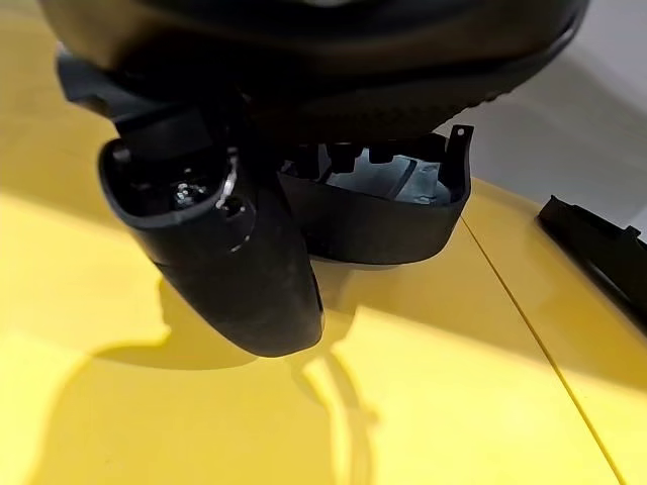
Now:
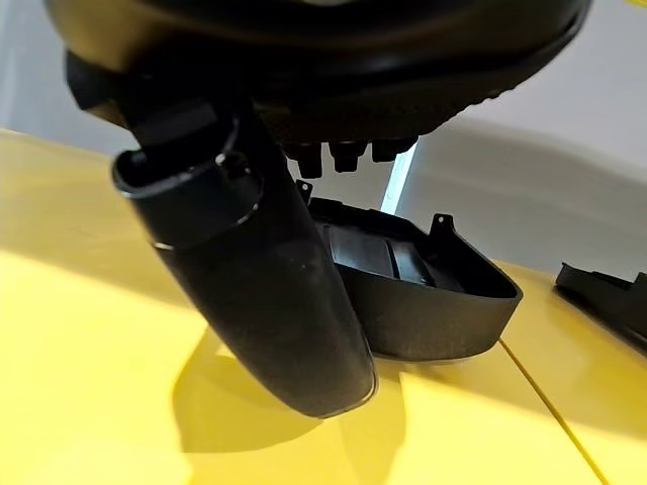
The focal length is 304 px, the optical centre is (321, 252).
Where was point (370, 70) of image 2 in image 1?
on the gripper
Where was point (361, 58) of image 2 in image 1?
on the gripper
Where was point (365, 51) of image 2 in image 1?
on the gripper
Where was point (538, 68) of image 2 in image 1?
on the gripper
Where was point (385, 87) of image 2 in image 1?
on the gripper
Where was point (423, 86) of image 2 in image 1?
on the gripper
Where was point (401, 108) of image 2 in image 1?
on the gripper
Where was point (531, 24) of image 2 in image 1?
on the gripper
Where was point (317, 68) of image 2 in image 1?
on the gripper
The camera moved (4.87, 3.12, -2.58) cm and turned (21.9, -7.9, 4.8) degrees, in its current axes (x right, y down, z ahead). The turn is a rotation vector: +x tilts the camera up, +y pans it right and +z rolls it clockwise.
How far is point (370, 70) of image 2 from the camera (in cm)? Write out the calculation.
In image 1: it moves with the camera, so can't triangulate
Estimated depth ≈ 6.0 cm
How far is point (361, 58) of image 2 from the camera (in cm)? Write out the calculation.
In image 1: it moves with the camera, so can't triangulate
Estimated depth ≈ 5.8 cm
